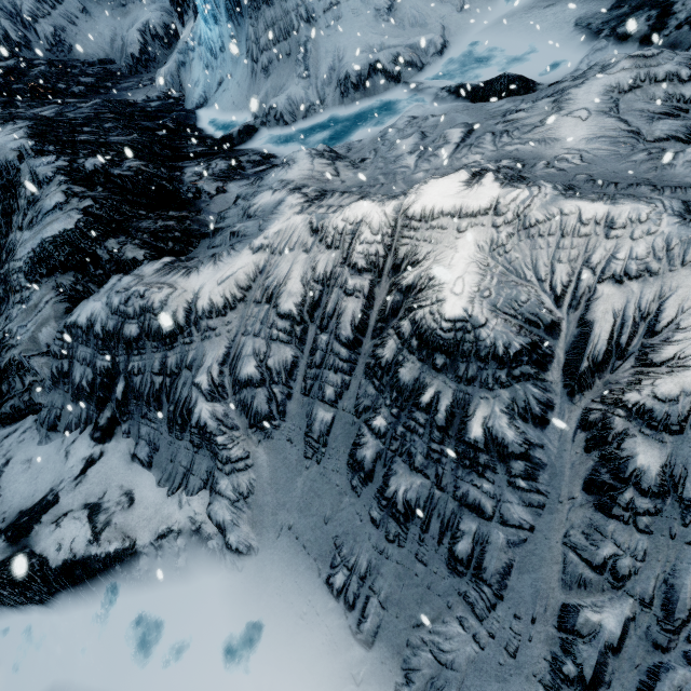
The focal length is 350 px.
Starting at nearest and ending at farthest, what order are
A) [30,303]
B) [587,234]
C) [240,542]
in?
[587,234] → [240,542] → [30,303]

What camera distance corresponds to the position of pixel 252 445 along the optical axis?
13.1 ft

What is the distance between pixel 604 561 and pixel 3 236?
10268 millimetres

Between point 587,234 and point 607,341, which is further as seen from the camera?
point 587,234

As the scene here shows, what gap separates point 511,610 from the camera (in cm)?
252

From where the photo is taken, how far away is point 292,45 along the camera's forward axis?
29.0 ft

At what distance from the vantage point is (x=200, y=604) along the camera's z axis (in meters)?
3.88

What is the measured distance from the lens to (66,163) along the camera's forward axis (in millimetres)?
6457

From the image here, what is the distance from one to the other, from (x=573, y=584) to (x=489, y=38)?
1037cm

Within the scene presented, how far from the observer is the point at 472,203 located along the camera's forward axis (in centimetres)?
310

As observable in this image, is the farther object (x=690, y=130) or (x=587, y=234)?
(x=690, y=130)

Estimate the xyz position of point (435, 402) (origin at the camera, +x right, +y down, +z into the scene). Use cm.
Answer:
(74, 47, 285)

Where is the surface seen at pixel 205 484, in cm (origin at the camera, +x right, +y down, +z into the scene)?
(-167, 166, 414)

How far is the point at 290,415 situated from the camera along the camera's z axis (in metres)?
3.89

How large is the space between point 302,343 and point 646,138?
457cm

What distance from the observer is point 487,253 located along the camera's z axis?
2.96 m

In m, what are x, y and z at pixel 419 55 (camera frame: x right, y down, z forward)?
(1.68, -6.59, 7.85)

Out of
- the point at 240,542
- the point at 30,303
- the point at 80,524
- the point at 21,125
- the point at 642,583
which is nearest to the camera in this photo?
the point at 642,583

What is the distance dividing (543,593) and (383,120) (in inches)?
338

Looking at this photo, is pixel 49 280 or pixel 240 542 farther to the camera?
pixel 49 280

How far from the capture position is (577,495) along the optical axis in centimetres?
247

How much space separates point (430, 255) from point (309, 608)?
3.57 meters

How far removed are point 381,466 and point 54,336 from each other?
5926mm
